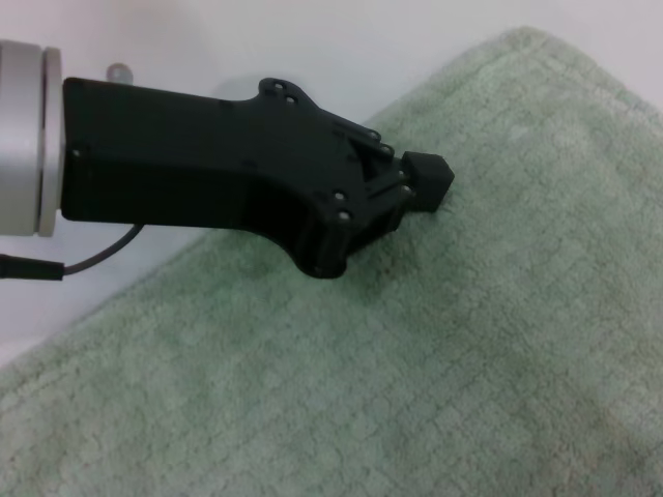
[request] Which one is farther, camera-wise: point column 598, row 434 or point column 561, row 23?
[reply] Point column 561, row 23.
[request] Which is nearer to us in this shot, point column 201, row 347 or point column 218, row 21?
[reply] Point column 201, row 347.
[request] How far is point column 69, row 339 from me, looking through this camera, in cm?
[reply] 24.5 cm.
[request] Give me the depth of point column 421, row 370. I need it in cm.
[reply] 22.7 cm.
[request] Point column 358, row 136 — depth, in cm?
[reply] 23.7 cm.
